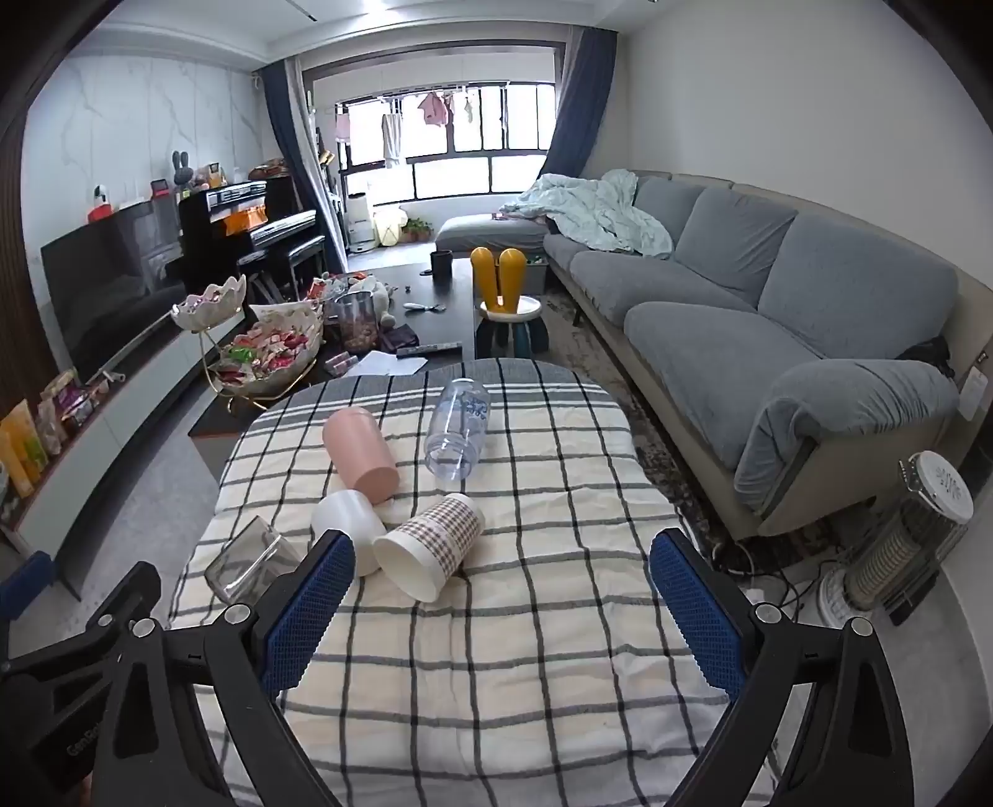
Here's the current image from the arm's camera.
| grip width for the checked paper cup at (x=422, y=553) (inches) | 2.3 |
| the pink cup at (x=357, y=446) compared to the checked paper cup at (x=422, y=553), nearer | checked paper cup |
| farther from lens, the white cup at (x=346, y=511) or the checked cloth at (x=550, y=679) | white cup |
